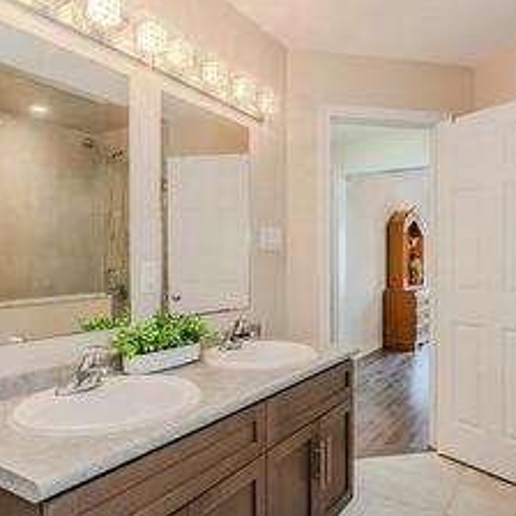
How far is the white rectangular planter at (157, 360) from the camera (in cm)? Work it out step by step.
Endpoints: (122, 368), (202, 352)
True size ≈ 28.3 cm
Size in pixels = √((202 − 122)² + (368 − 352)²) = 82 px
Focal length ≈ 470 px
Depth = focal length × true size ÷ size in pixels = 470 × 28.3 ÷ 82 = 162.2 cm
